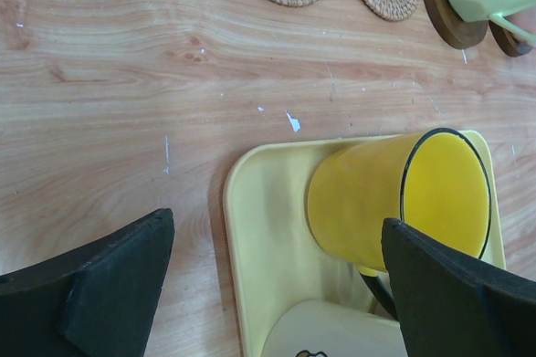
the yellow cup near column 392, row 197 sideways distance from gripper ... right 6 cm
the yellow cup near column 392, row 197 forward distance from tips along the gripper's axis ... 3 cm
